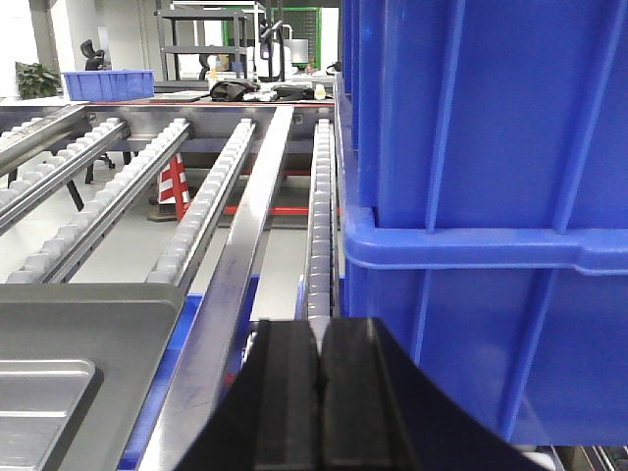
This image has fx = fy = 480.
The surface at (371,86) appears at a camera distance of 300 mm.
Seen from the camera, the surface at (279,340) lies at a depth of 100 mm.
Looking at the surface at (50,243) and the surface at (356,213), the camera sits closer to the surface at (356,213).
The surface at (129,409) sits 331 mm from the camera.
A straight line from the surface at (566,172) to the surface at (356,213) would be 112 mm long.
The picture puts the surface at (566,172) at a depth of 252 mm.
